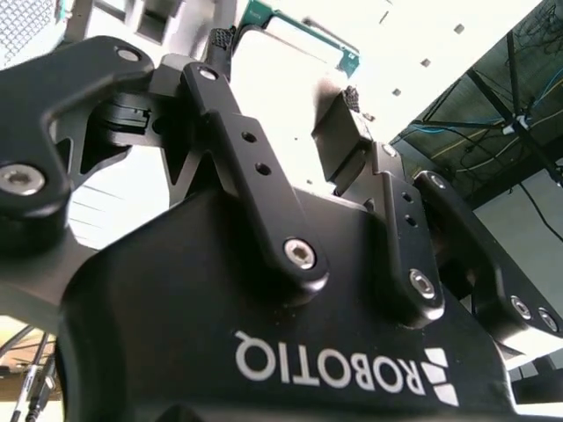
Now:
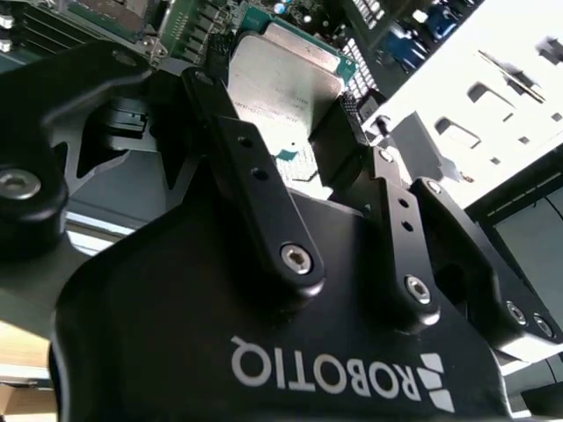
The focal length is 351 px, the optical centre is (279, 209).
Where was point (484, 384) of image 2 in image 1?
on the gripper
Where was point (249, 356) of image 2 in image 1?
on the gripper
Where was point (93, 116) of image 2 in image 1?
on the gripper
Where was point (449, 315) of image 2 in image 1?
on the gripper
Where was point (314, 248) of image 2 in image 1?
on the gripper
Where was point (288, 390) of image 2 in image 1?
on the gripper
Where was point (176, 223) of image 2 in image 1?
on the gripper
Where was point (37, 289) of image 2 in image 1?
on the gripper
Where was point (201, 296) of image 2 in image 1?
on the gripper
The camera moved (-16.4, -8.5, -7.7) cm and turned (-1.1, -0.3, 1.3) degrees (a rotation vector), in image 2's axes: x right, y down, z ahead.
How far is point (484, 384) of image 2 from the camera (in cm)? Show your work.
Match in image 1: it moves with the camera, so can't triangulate
Estimated depth ≈ 7.7 cm
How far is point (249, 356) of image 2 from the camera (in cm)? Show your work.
Match in image 1: it moves with the camera, so can't triangulate
Estimated depth ≈ 6.1 cm
